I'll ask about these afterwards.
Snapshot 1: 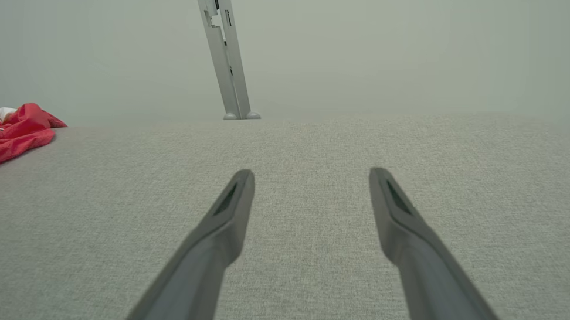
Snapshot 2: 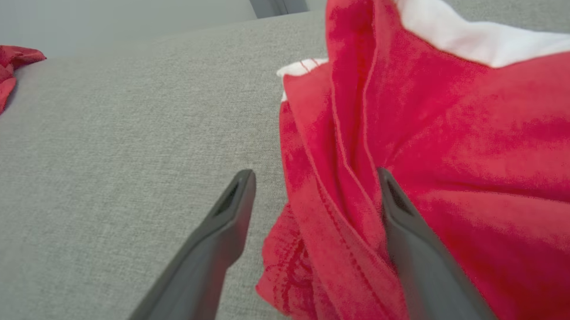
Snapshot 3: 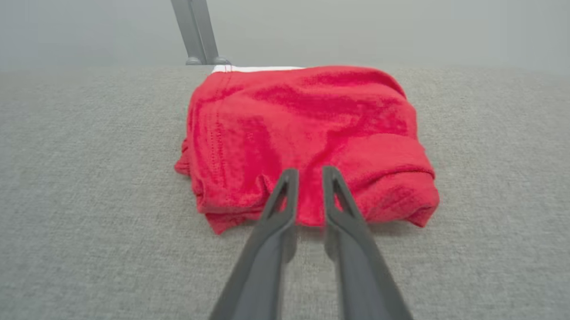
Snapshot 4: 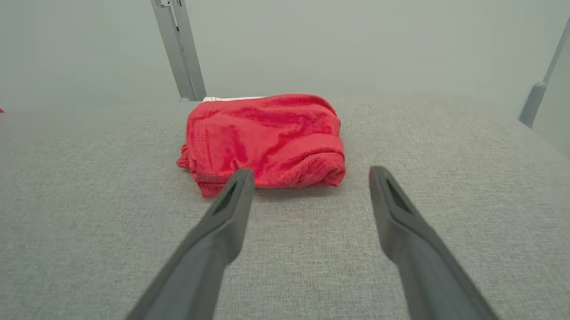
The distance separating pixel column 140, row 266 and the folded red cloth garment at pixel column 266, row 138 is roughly 14.5cm.
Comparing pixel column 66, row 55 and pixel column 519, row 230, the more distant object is pixel column 66, row 55.
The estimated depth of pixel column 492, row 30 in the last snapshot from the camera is 70.1cm.
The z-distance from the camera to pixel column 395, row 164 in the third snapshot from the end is 12.6cm.
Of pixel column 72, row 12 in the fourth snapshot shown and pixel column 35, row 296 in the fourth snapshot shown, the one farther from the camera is pixel column 72, row 12 in the fourth snapshot shown.
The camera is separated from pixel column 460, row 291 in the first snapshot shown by 6.1cm.
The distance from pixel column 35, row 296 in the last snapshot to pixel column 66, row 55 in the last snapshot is 77.2cm.
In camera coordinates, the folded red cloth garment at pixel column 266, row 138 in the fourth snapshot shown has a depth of 27.8cm.
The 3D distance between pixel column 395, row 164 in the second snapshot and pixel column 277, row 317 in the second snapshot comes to 8.5cm.
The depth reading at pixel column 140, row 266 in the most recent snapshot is 21.5cm.
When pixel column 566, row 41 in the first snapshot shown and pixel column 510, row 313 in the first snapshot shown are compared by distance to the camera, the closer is pixel column 510, row 313 in the first snapshot shown.
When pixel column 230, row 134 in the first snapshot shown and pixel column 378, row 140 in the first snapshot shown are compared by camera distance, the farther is pixel column 230, row 134 in the first snapshot shown.
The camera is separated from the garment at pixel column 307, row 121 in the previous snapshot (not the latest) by 18.9cm.
